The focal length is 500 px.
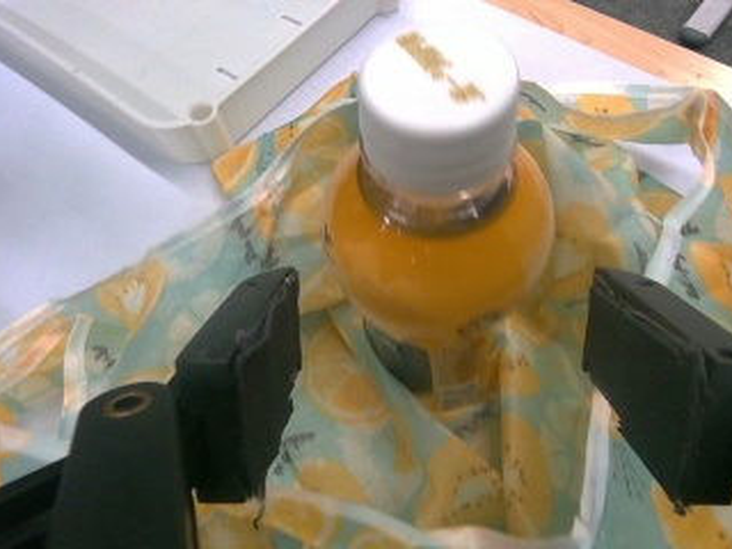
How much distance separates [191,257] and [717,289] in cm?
20.2

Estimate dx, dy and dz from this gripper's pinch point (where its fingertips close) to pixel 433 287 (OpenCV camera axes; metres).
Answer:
(-0.002, -0.004, 0.001)

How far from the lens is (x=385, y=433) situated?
20.5 cm

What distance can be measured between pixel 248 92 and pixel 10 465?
206mm

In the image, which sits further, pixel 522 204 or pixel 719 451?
pixel 522 204

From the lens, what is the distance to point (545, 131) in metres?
0.17

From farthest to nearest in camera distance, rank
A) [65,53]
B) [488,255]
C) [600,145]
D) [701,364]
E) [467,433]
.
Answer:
1. [65,53]
2. [600,145]
3. [467,433]
4. [488,255]
5. [701,364]

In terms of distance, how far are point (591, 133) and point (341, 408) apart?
18.1 centimetres

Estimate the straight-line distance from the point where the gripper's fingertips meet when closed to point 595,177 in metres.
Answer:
0.10

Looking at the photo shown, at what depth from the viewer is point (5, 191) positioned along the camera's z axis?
31.0cm

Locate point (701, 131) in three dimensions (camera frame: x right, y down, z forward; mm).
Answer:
(157, -67, 220)

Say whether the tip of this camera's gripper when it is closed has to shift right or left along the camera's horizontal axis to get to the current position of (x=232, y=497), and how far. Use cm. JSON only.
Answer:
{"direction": "left", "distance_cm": 3.6}

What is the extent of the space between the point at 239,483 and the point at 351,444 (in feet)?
0.46

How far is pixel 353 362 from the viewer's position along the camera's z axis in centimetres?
22.3

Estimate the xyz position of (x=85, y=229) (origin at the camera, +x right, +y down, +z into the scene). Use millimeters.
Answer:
(-158, -25, 293)

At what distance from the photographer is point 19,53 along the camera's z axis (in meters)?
0.35

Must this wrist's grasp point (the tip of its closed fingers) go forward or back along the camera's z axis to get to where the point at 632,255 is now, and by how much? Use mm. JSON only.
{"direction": "forward", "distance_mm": 60}

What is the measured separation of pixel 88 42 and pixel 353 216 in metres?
0.35

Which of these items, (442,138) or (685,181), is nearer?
(442,138)

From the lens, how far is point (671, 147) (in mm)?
276

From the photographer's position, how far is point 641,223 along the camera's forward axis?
0.601 feet

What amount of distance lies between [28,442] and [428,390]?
13.7 cm

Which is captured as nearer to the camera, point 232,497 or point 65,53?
point 232,497

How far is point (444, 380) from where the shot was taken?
0.18 meters

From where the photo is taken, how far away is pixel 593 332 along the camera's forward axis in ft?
0.30

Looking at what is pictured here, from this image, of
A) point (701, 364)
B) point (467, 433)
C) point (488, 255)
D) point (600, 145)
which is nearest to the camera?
point (701, 364)

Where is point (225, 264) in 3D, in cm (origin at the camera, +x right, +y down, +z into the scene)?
(-5.5, -0.4, 20.0)
